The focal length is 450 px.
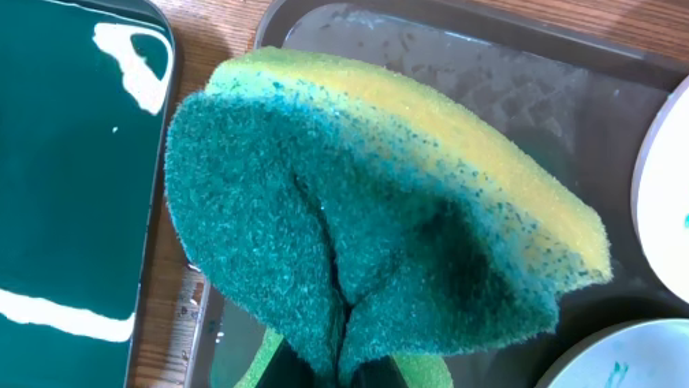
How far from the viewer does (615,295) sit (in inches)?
11.37

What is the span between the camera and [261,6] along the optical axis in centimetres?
24.3

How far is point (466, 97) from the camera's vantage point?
0.257 m

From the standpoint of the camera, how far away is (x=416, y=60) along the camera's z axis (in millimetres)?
251

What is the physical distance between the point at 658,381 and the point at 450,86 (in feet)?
0.781

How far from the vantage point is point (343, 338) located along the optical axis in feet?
0.245

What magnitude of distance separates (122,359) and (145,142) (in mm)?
139

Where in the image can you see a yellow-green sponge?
(375,241)

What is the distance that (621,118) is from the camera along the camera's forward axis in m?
0.265

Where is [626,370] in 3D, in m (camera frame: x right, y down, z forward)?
(0.183, 0.115, 0.290)

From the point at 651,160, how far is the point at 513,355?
146mm

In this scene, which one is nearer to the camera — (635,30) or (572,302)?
(635,30)

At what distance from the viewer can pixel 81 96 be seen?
9.62 inches

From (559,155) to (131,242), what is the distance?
0.262 meters

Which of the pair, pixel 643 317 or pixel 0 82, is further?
pixel 643 317

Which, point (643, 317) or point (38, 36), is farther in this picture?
point (643, 317)

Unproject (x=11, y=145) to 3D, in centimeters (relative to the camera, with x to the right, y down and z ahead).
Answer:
(-19.1, -2.8, 24.8)

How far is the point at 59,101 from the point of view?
0.244m
